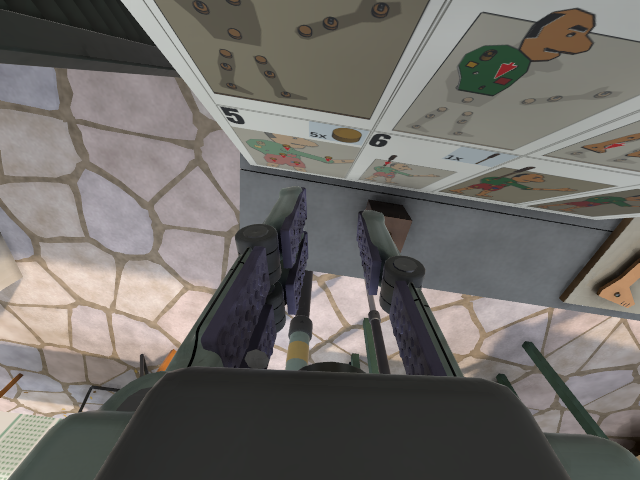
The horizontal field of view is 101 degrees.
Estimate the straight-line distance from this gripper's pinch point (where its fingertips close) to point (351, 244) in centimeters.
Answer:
22.6

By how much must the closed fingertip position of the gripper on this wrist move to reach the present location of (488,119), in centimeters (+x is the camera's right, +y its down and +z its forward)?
(8.1, -6.3, 0.3)

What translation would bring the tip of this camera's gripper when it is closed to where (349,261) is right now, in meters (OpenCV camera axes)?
(0.035, 0.030, 0.237)

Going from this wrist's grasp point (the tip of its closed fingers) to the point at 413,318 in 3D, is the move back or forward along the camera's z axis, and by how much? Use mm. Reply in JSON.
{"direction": "back", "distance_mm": 56}

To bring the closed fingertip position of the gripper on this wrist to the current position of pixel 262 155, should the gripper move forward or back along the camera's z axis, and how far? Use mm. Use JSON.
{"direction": "forward", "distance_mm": 126}

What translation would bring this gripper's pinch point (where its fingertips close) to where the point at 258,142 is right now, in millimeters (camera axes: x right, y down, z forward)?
(-58, -83, 90)

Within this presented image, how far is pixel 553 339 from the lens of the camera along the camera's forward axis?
157.9 cm

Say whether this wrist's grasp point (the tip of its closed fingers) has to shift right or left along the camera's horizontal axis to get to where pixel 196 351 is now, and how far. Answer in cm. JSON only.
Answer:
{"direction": "left", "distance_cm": 3.3}

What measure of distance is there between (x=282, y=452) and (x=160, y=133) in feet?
4.347

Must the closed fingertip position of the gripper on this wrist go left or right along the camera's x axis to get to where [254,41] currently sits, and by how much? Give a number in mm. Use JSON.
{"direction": "left", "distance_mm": 32}

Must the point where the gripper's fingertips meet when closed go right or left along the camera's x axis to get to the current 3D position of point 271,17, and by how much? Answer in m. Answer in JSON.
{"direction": "left", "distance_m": 0.023}

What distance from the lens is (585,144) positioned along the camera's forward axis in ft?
0.480

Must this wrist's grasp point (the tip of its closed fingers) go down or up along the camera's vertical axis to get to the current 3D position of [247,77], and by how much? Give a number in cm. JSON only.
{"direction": "up", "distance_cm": 8.1}

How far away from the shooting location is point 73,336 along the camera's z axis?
173.7cm

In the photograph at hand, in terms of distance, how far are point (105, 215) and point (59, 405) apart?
206.9cm

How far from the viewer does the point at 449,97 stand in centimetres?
12.2

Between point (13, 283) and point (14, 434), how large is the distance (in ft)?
2.613

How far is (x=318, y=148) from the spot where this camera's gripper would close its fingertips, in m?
0.112

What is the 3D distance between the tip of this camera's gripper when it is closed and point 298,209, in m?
0.026

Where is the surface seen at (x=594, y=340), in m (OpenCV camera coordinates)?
(1.638, 0.600, 1.570)
